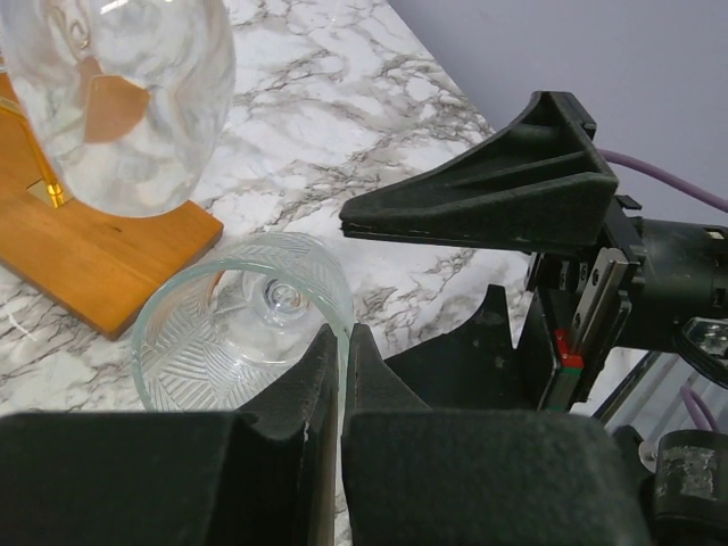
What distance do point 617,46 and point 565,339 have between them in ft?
1.600

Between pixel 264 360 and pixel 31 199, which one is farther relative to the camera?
pixel 31 199

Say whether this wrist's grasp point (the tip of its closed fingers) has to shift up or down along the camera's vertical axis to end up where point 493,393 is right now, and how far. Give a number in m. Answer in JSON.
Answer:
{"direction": "down", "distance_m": 0.032}

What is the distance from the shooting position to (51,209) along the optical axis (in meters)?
0.315

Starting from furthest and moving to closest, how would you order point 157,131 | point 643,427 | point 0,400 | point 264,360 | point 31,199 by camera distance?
1. point 643,427
2. point 31,199
3. point 0,400
4. point 264,360
5. point 157,131

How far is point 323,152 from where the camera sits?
0.471m

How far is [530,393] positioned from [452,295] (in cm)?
25.9

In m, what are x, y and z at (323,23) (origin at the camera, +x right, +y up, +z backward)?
(-0.058, 0.337, -0.584)

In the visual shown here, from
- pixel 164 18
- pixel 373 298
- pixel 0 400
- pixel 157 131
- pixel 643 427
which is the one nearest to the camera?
pixel 164 18

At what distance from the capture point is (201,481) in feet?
0.109

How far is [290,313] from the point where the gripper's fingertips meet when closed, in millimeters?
51

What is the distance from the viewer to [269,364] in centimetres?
19.1

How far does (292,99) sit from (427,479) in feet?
1.693

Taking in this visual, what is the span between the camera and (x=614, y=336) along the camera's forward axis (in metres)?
0.151

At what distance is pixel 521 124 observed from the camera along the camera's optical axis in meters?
0.177

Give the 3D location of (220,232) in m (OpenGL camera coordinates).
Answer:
(-0.121, 0.037, -0.364)

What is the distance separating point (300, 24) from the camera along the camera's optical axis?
564mm

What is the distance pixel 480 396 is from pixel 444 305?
0.243 m

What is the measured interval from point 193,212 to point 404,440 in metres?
0.360

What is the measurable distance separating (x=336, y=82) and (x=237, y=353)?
0.442 metres

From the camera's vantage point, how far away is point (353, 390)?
0.091 m

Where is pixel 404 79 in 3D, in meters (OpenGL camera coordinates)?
(0.049, 0.266, -0.591)

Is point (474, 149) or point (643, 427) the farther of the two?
point (643, 427)

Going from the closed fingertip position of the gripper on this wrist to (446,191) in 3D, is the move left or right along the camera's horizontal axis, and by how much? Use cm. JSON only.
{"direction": "right", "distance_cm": 3.4}

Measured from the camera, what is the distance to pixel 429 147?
1.783ft

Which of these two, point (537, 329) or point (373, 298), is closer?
point (537, 329)

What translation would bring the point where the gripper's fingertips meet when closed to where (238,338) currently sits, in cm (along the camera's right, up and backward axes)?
(-4.7, -0.6, -3.5)
